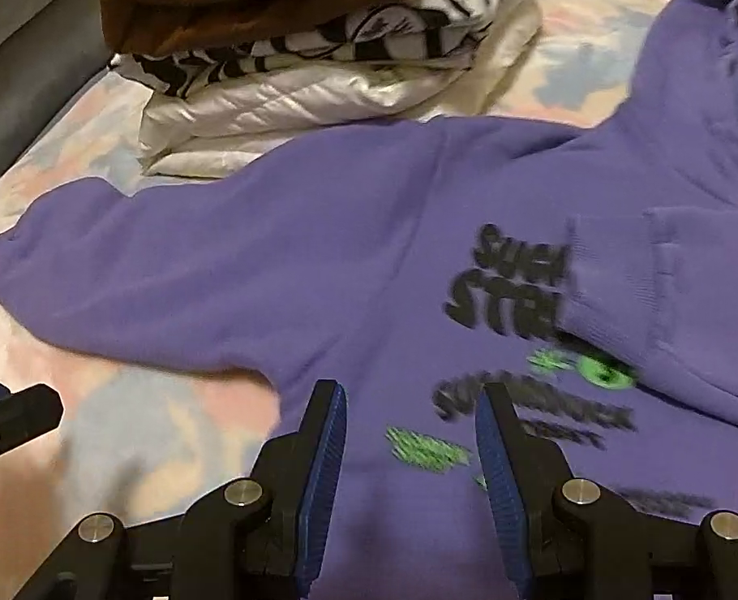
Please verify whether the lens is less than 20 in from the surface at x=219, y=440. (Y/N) Y
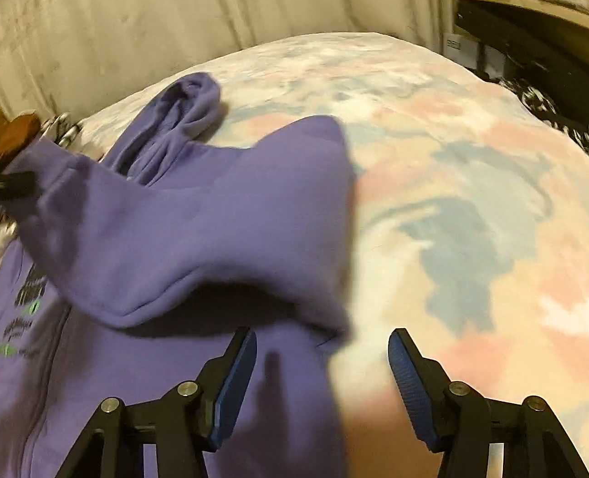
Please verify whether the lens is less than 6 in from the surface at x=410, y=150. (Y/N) N
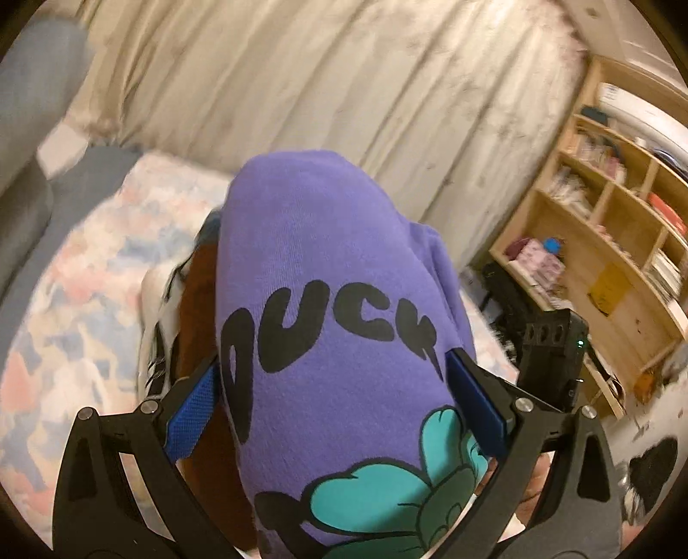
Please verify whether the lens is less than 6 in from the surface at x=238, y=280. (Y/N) Y
